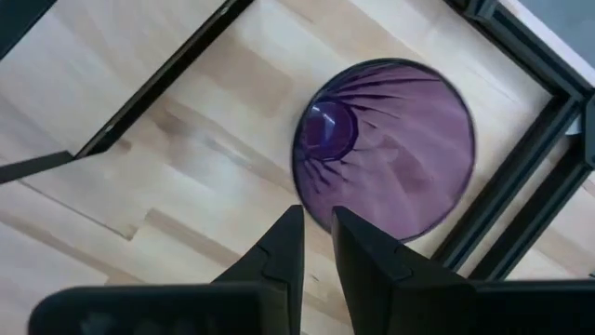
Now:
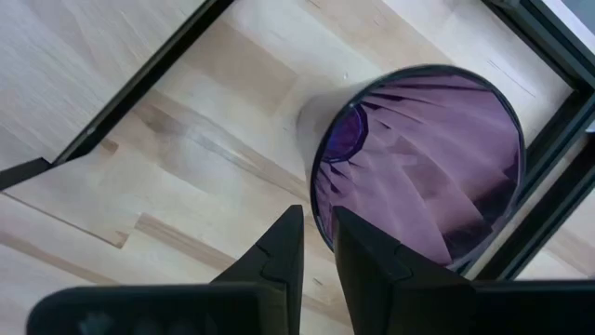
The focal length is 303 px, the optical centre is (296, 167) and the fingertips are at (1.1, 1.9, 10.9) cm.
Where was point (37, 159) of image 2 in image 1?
[62, 152]
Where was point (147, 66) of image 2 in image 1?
[160, 71]
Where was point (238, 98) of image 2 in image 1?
[240, 102]
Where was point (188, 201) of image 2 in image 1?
[194, 197]
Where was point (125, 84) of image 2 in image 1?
[140, 87]
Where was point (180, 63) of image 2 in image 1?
[190, 71]
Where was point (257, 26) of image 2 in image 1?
[257, 38]
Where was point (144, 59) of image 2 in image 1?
[157, 64]
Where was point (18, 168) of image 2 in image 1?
[42, 159]
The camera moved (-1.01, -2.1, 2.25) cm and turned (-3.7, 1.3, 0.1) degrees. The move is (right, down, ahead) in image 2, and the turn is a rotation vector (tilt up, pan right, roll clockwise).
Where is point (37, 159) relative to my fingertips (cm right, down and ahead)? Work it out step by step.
Match in image 1: (62, 152)
Lens distortion: small
Corrected for the turn = (62, 152) rotated by (3.7, -1.3, -0.1) degrees = (49, 132)
Disparity in y = 132 - 159 = -27 px
Pixels from centre = 132 - 167 = -35 px
Depth = (focal length × move down - pixels from centre × move ahead) / disparity = (303 × (-2.1) - (-35) × 2.25) / (-27) = (-636.3 - (-78.75)) / (-27) = -557.55 / (-27) = 20.6 cm
Right of the camera ≈ -17.9 cm
Down from the camera ≈ -0.6 cm
Offset = (right, down, depth) - fingertips = (-17.9, -0.6, 20.6) - (1.1, 1.9, 10.9) = (-19.0, -2.5, 9.7) cm
Between the fingers? no
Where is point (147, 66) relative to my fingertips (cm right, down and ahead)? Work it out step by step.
Match in image 1: (160, 71)
Lens distortion: small
Corrected for the turn = (160, 71) rotated by (3.7, -1.3, -0.1) degrees = (148, 48)
Disparity in y = 48 - 66 = -18 px
Pixels from centre = 48 - 167 = -119 px
Depth = (focal length × move down - pixels from centre × move ahead) / disparity = (303 × (-2.1) - (-119) × 2.25) / (-18) = (-636.3 - (-267.75)) / (-18) = -368.55 / (-18) = 20.5 cm
Right of the camera = (x - centre x) × depth / focal length = (147 - 296) × 20.5 / 303 = -10.1 cm
Down from the camera = (y - centre y) × depth / focal length = (66 - 167) × 20.5 / 303 = -6.8 cm
Offset = (right, down, depth) - fingertips = (-10.1, -6.8, 20.5) - (1.1, 1.9, 10.9) = (-11.2, -8.7, 9.6) cm
Between the fingers? no
